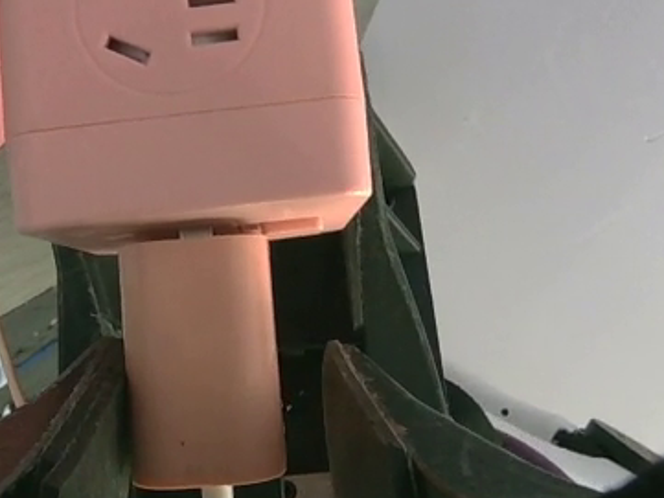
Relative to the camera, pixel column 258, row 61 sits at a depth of 11.1 centimetres.
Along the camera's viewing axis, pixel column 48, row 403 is 9.4 centimetres out.
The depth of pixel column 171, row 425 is 11.8 centimetres.
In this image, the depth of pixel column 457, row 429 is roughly 9.3 centimetres.
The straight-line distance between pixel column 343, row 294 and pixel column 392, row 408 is 12.3 centimetres.
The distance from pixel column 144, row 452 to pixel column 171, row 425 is 0.7 centimetres.
